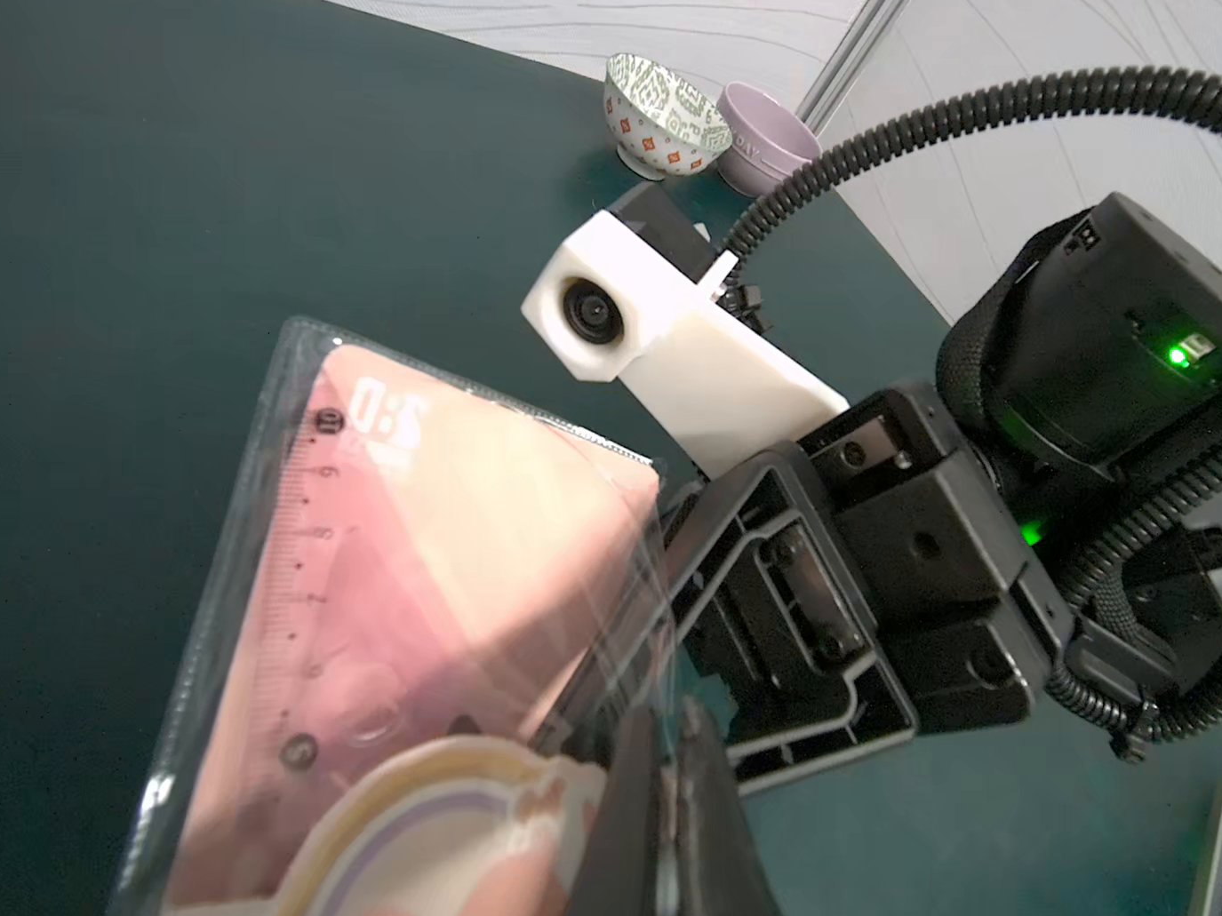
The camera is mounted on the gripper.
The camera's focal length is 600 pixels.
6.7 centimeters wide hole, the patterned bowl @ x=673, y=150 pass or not No
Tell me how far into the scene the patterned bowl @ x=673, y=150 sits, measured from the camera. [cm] About 46.9 centimeters
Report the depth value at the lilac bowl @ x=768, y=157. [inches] About 21.1 inches
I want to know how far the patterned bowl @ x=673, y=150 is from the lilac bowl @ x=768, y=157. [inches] About 4.4 inches
